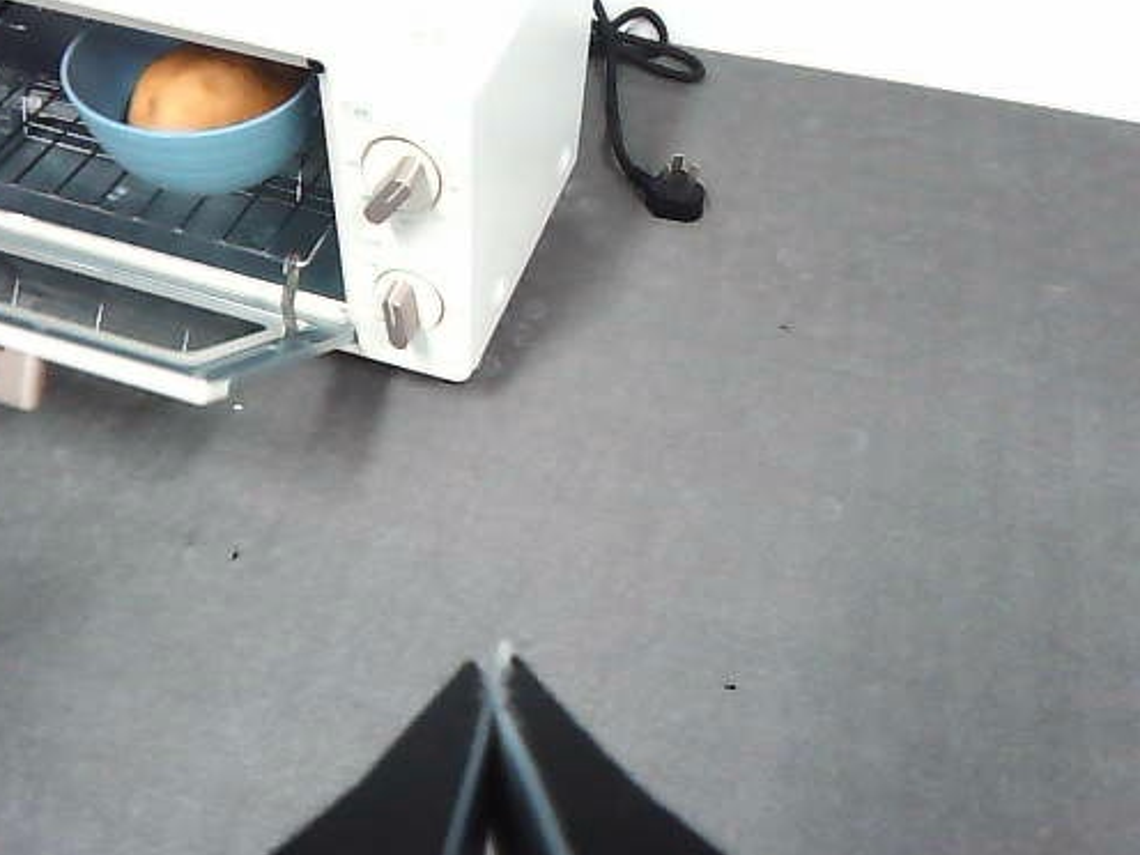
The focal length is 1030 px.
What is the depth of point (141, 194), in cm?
54.0
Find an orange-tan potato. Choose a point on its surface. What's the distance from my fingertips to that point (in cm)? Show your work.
Where the fingertips would meet: pixel (500, 683), depth ≈ 13.4 cm
Orange-tan potato: pixel (208, 90), depth ≈ 47.7 cm
Forward = object depth - fingertip depth = 47.7 - 13.4 = 34.3 cm
Right of the fingertips ≈ -13.4 cm
Down from the fingertips ≈ -20.6 cm
Distance = √(forward² + right² + down²) = √(34.3² + (-13.4)² + (-20.6)²) = 42.2 cm
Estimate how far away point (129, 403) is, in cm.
56.4
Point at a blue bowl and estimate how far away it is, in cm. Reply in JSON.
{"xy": [185, 152], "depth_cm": 47.0}
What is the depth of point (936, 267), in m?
0.66
